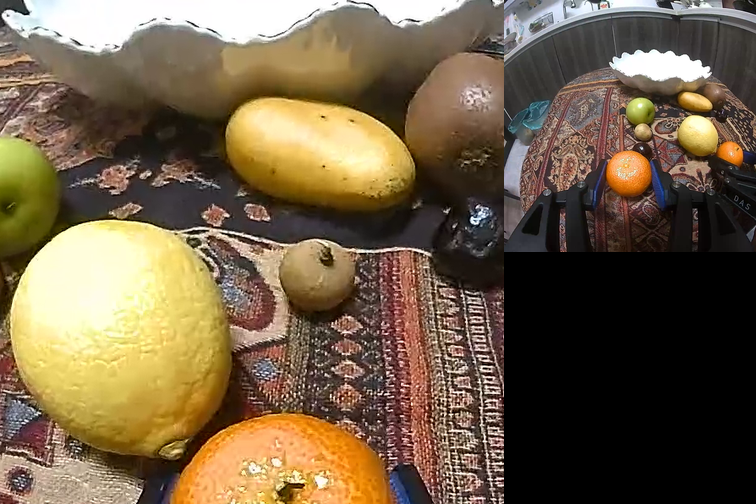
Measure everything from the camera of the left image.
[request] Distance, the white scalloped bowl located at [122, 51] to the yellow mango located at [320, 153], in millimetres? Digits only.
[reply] 85
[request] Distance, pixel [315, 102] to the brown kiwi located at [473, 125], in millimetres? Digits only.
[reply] 61
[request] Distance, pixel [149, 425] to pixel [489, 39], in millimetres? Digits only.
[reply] 339
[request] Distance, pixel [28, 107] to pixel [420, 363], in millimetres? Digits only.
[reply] 270
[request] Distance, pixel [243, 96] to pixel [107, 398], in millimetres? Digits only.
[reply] 139
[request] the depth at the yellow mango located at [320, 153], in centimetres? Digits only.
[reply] 17.6
